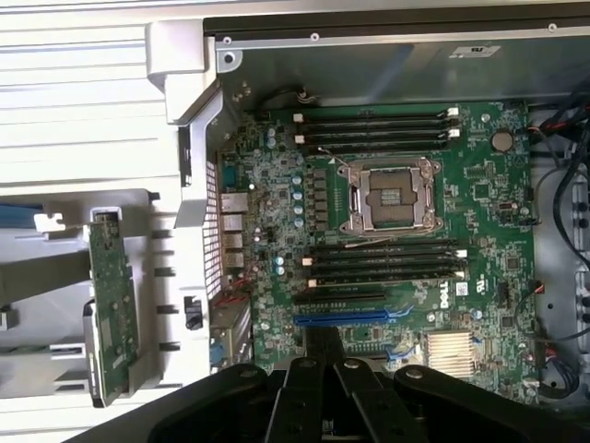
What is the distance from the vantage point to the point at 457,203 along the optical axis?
0.358 meters

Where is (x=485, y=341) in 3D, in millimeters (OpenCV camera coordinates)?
(190, 117, 362)

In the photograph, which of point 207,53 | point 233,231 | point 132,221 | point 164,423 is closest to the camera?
point 164,423

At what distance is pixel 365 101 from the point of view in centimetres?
34.6

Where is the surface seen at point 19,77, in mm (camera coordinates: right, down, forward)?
(-286, -153, 374)

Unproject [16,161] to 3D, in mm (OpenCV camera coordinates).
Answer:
(-291, -67, 375)

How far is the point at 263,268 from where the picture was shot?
0.357m

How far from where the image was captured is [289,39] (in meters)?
0.206

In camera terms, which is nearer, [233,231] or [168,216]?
[233,231]

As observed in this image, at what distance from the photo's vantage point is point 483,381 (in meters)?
0.363

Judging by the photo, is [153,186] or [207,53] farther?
[153,186]

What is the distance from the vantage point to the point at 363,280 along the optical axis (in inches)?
14.02

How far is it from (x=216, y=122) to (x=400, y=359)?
282mm

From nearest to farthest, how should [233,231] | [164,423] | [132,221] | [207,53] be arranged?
[164,423], [207,53], [233,231], [132,221]

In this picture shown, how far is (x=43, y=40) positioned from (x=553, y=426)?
49.3 centimetres

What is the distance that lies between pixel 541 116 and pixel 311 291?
28.8 centimetres

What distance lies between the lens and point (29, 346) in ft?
1.214

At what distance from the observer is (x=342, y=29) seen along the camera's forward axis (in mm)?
207

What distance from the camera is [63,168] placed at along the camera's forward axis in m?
0.376

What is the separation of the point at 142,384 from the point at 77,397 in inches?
3.42

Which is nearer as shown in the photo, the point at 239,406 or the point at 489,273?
the point at 239,406

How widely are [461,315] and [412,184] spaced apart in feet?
0.458

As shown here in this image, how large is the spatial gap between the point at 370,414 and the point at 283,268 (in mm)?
273
